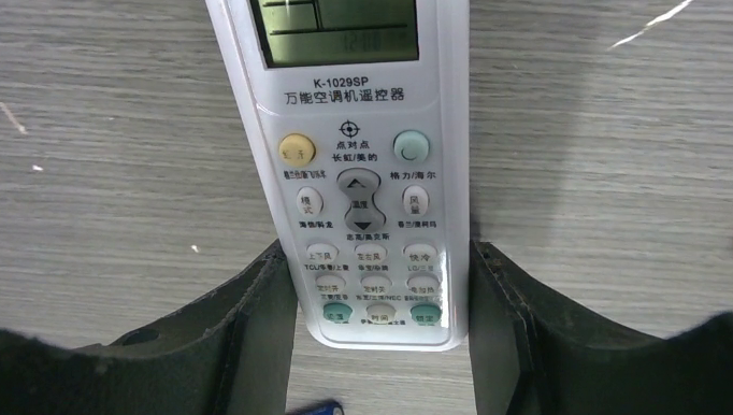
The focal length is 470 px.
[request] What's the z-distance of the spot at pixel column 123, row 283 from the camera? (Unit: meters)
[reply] 0.187
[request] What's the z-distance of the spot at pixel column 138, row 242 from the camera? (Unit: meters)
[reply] 0.173
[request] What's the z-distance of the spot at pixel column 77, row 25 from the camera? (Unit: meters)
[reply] 0.129
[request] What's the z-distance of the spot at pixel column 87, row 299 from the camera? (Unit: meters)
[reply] 0.195
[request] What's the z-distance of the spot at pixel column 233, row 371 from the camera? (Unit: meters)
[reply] 0.082
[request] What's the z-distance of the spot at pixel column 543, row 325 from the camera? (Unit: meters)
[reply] 0.078
